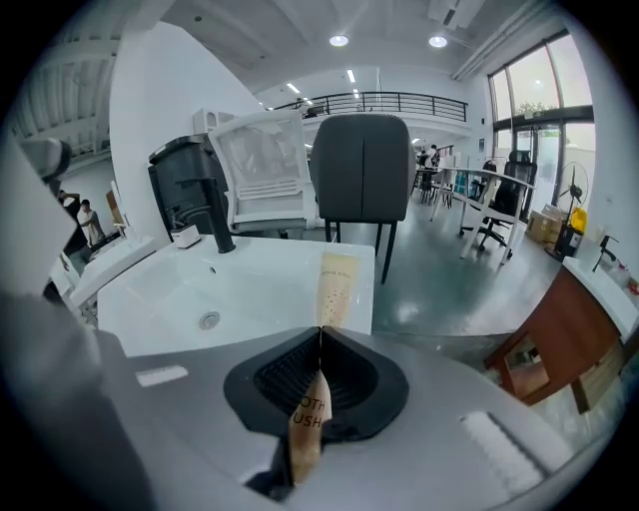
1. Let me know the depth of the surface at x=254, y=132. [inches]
19.4 in
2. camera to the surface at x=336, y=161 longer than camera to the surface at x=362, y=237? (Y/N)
N
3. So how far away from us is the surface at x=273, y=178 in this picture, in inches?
25.9 in
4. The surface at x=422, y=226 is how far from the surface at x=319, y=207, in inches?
66.1 in
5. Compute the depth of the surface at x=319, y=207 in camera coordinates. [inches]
24.9 in
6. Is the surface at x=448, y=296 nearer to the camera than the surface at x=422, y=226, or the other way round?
the surface at x=448, y=296
